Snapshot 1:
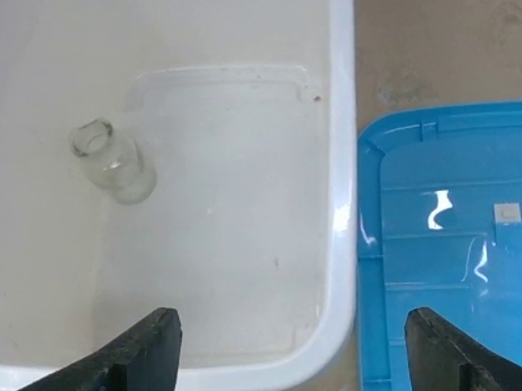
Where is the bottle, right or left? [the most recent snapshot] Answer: left
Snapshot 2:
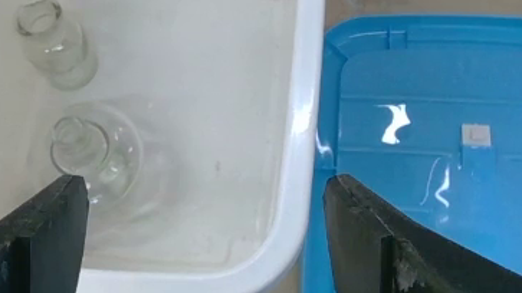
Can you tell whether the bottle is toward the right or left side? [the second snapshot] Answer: left
